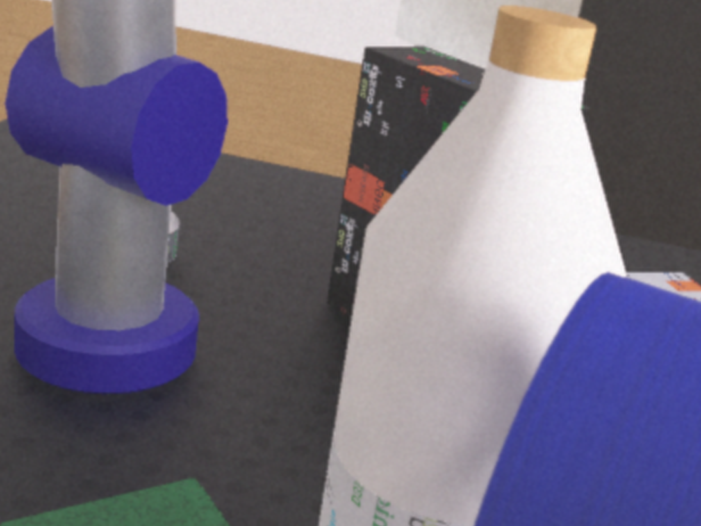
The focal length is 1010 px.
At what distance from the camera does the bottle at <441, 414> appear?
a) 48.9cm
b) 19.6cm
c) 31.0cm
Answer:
c) 31.0cm
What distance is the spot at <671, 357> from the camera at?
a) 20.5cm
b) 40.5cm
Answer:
a) 20.5cm
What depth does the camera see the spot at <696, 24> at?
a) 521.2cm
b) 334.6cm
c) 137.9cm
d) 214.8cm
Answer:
d) 214.8cm
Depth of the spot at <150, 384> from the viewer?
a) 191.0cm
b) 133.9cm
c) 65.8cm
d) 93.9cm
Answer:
c) 65.8cm
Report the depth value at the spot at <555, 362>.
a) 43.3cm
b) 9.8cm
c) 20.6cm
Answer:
c) 20.6cm
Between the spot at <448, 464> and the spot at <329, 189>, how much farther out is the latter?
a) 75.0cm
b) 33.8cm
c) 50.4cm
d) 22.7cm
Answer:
a) 75.0cm
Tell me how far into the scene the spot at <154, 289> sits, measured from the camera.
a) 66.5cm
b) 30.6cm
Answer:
a) 66.5cm
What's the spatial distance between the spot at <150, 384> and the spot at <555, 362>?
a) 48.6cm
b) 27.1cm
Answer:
a) 48.6cm
